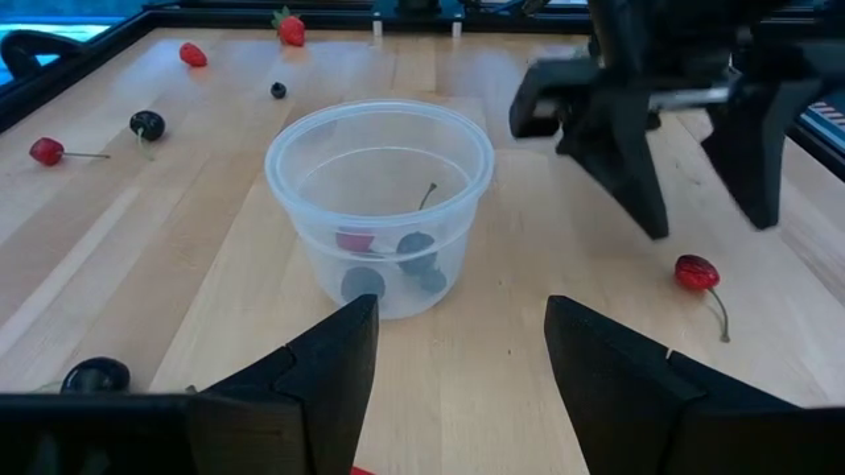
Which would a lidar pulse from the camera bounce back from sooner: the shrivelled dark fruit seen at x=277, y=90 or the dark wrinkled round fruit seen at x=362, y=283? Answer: the dark wrinkled round fruit
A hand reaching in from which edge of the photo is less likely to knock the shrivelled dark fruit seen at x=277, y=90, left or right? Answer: right
